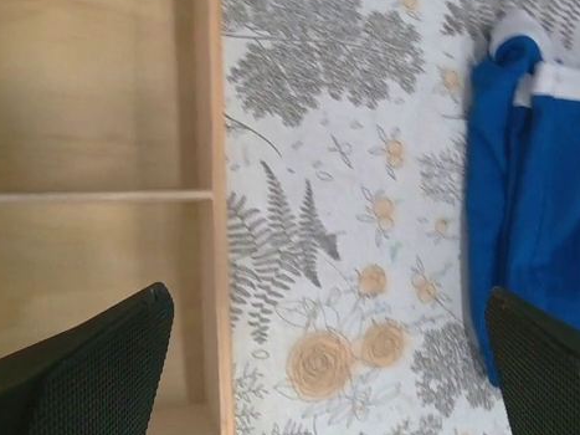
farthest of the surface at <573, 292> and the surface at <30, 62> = The surface at <573, 292>
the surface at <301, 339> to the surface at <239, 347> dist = 3.5cm
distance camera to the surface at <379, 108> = 31.4cm
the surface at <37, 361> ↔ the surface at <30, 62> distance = 20.6cm
